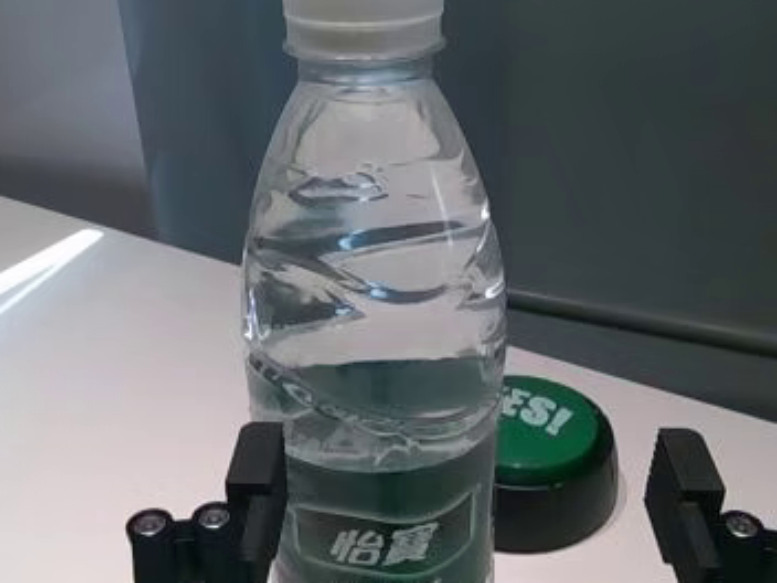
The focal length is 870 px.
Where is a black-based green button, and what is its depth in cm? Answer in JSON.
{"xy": [555, 467], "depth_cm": 33.3}
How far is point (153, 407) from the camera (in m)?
0.42
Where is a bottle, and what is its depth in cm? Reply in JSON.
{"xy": [374, 272], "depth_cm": 17.1}
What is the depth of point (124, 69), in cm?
60.0
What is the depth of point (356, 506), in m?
0.19
